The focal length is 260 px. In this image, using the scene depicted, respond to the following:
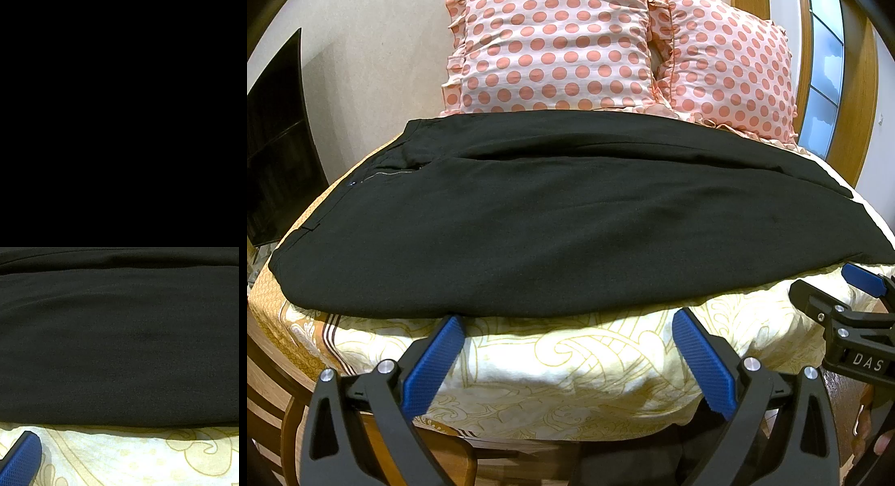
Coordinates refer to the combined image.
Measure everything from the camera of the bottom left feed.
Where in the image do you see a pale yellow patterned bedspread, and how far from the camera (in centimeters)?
[150, 476], 10.4 centimeters

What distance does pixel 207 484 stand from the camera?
0.098 m

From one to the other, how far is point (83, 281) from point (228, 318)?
11.9 cm

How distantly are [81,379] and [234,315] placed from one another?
106mm

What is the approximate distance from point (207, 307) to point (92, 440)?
0.114 metres

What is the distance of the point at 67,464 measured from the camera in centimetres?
11.3

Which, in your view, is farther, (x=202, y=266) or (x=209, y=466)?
(x=202, y=266)

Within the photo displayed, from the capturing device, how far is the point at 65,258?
23.5 cm

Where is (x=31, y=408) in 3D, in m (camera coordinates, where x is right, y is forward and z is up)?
(-0.047, 0.130, -0.022)

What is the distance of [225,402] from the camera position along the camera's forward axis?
11.3 cm

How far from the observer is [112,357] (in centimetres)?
14.5

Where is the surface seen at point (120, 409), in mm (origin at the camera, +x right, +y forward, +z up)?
(0, 120, -20)

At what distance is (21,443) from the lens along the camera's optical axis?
0.102 m

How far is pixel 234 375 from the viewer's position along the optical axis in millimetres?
123

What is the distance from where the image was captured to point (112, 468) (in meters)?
0.110

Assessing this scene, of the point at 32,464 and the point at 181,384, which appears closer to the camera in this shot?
the point at 32,464

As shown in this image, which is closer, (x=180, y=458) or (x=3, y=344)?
(x=180, y=458)
